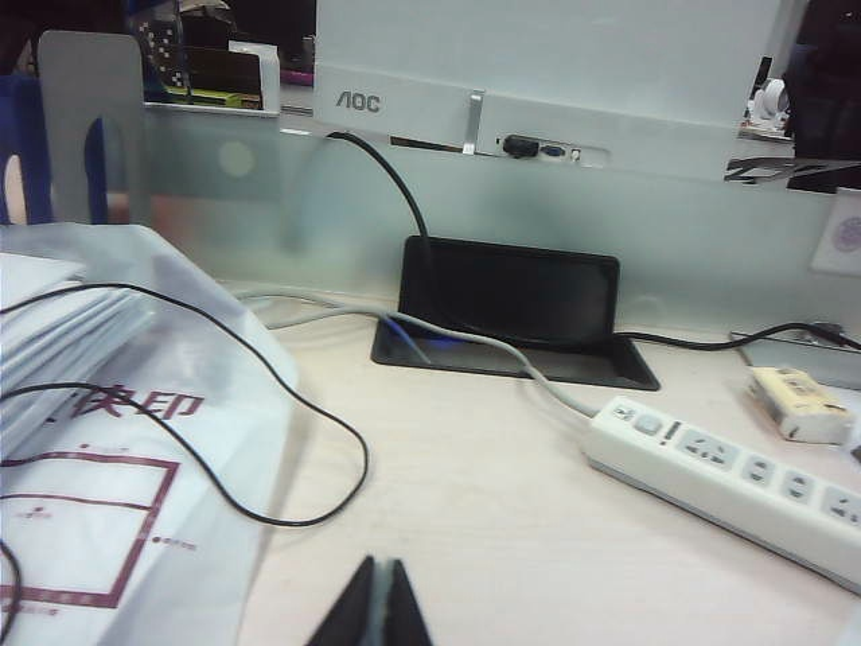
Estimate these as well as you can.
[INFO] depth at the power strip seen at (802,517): 35.8 centimeters.
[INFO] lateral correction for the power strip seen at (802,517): Right.
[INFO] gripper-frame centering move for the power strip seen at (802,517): Right 21.8 centimeters, then down 19.3 centimeters.
